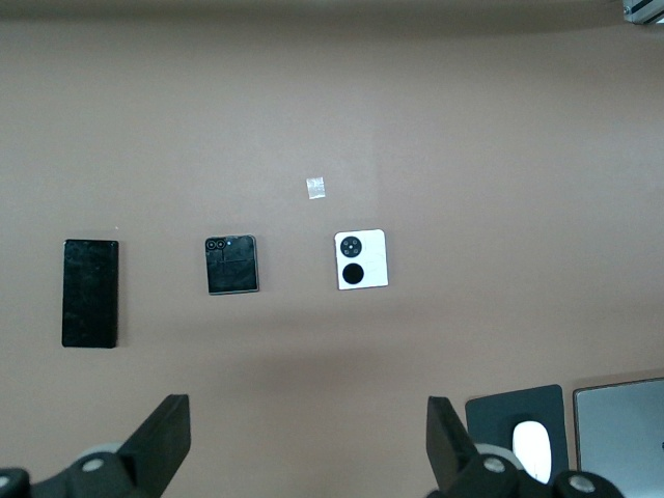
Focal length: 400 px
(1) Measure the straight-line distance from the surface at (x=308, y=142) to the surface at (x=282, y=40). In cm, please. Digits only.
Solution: 15
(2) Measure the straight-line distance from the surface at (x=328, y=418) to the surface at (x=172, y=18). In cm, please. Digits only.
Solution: 63
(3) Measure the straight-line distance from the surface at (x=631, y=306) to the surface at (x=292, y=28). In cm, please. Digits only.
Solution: 68
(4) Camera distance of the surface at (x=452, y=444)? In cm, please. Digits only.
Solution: 12
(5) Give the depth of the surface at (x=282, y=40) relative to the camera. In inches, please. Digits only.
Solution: 23
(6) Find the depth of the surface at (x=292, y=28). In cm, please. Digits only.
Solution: 58
